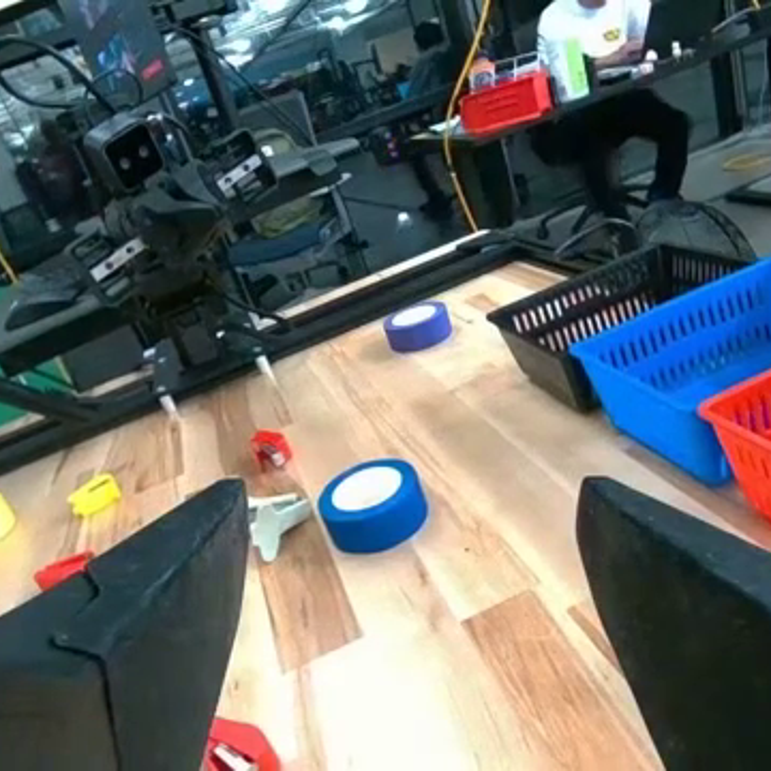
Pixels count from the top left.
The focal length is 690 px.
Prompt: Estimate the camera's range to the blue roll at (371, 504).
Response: 394 millimetres

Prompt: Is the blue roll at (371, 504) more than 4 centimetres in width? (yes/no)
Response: Yes

